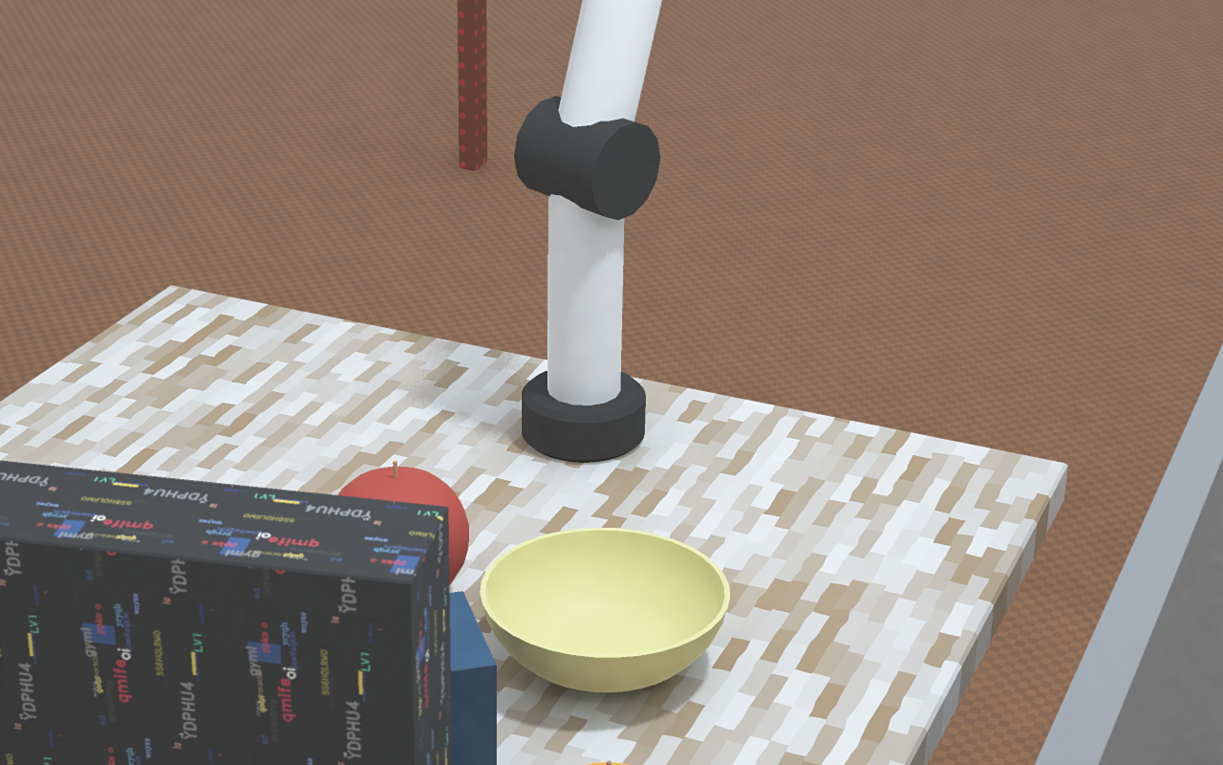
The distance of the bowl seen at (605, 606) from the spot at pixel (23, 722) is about 1.8 ft.
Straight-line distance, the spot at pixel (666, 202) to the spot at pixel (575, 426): 7.6 ft.
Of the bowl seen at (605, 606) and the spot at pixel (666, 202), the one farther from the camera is the spot at pixel (666, 202).
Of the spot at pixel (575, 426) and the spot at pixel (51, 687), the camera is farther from the spot at pixel (575, 426).
